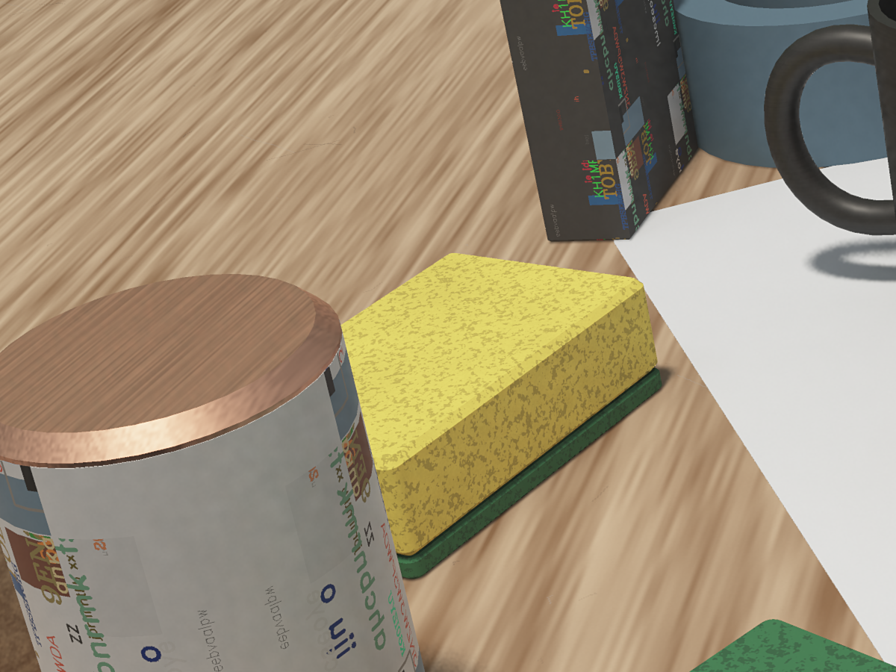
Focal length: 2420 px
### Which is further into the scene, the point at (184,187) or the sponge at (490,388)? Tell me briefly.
Looks like the point at (184,187).

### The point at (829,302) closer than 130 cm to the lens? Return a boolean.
True

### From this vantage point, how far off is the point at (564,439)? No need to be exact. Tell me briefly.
That's 62 cm.

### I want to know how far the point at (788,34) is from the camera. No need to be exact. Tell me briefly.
75 cm from the camera.

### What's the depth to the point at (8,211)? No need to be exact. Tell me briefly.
89 cm, roughly.

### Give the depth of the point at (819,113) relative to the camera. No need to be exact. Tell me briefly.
Approximately 76 cm.

